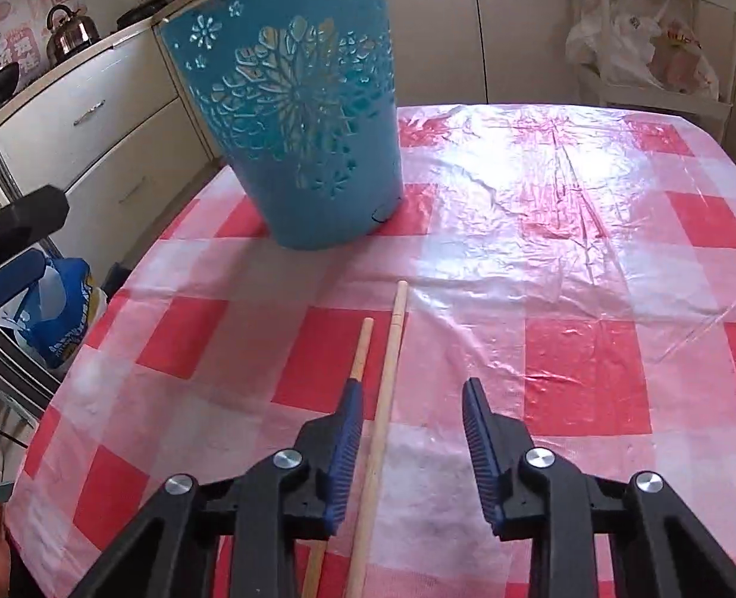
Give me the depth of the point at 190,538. Approximately 2.3 inches.
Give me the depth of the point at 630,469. Approximately 3.8 inches.
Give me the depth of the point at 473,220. Approximately 8.1 inches.
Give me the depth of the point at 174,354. Approximately 7.7 inches.
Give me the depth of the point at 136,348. Approximately 8.1 inches.
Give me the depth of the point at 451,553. Approximately 4.0 inches.
